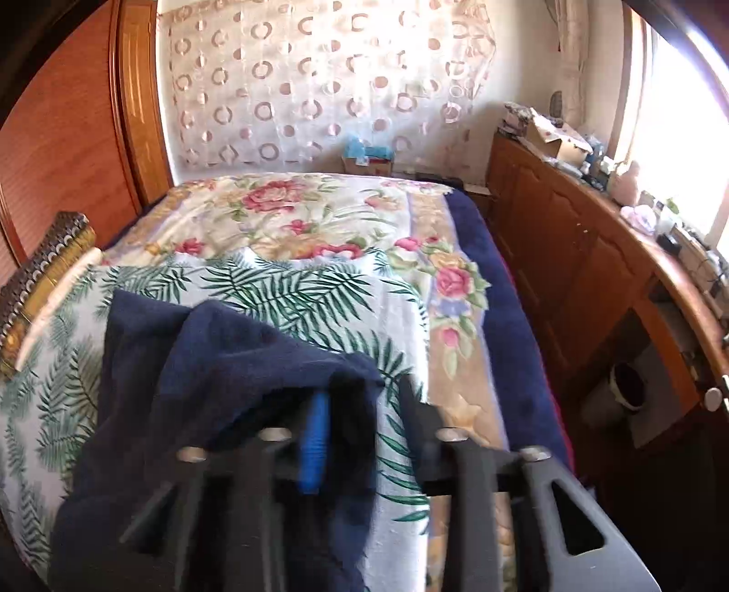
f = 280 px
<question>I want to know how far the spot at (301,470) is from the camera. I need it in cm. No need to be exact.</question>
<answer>It's 6 centimetres away.</answer>
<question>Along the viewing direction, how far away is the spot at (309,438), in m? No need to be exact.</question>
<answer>The spot at (309,438) sits about 0.08 metres away.</answer>
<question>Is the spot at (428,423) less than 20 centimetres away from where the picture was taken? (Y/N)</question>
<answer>Y</answer>
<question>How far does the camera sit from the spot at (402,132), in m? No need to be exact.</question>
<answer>The depth is 1.53 metres.</answer>
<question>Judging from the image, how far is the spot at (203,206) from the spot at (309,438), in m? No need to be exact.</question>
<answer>roughly 1.22 metres</answer>
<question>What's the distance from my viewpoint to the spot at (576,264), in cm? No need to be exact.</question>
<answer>Somewhere near 89 centimetres.</answer>
